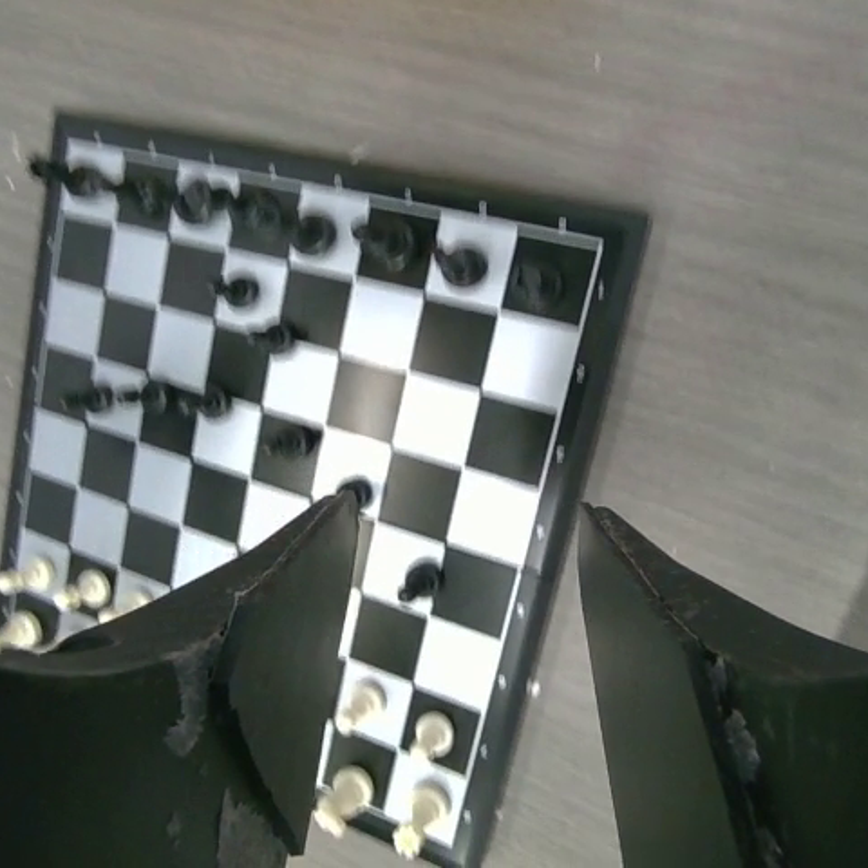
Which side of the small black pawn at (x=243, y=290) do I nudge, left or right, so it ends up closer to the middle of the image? left
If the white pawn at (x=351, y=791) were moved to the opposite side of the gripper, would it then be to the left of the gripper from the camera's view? no
